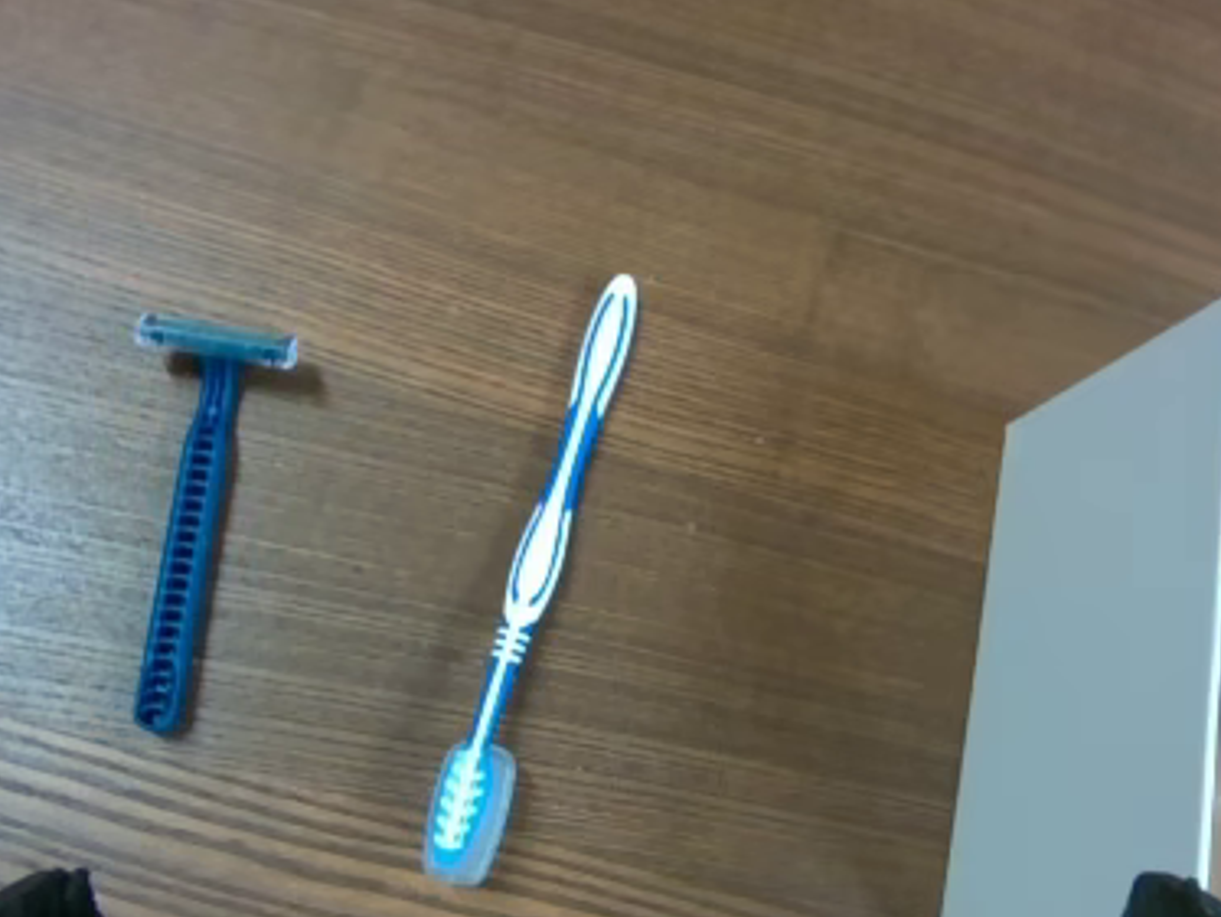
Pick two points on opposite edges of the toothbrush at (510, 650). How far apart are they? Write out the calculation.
Physical size ≈ 18.2 cm
Opposite edges: (451, 881), (605, 287)
Size in pixels = √((605 − 451)² + (881 − 287)²) = 614 px
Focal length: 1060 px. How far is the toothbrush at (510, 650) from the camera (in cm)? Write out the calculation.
Depth = focal length × physical size / size in pixels = 1060 × 18.2 / 614 = 31.4 cm
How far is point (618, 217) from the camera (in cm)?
34.6
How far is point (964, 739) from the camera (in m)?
0.33
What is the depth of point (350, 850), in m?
0.28
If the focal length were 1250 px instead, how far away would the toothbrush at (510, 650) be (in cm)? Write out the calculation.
Depth = focal length × physical size / size in pixels = 1250 × 18.2 / 614 = 37.1 cm
